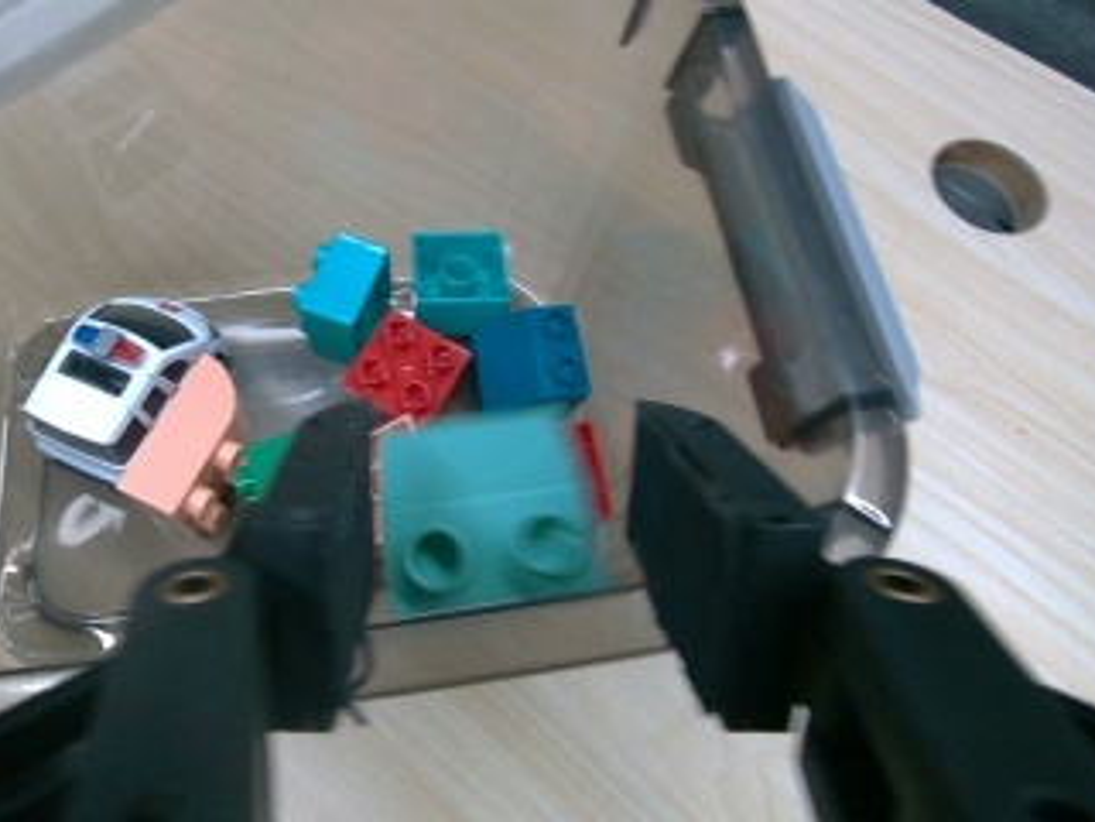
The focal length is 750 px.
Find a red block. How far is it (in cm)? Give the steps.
Location: (405, 364)
Edges: (367, 345), (452, 396)
Apparent size = sqrt((452 - 367)^2 + (396 - 345)^2) = 99 px
True size ≈ 3.2 cm
Distance from the camera = focal length * true size / apparent size = 750 * 3.2 / 99 = 24.2 cm
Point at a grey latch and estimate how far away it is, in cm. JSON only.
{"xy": [795, 258], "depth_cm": 14.2}
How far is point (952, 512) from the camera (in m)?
0.261
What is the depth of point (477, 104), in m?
0.317
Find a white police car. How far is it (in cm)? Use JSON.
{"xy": [107, 378], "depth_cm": 21.6}
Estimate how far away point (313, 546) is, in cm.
7.3
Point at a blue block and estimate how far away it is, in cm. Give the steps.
Location: (535, 354)
Edges: (476, 368), (581, 353)
Apparent size = sqrt((581 - 476)^2 + (368 - 353)^2) = 106 px
True size ≈ 3.4 cm
Distance from the camera = focal length * true size / apparent size = 750 * 3.4 / 106 = 24.1 cm
